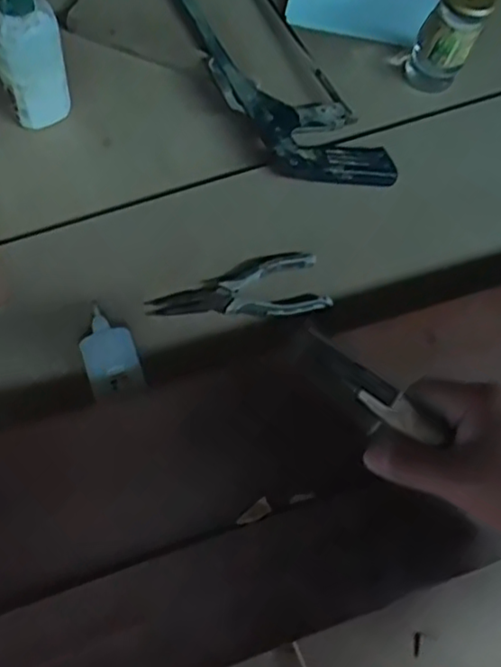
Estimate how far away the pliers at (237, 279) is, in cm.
62.7
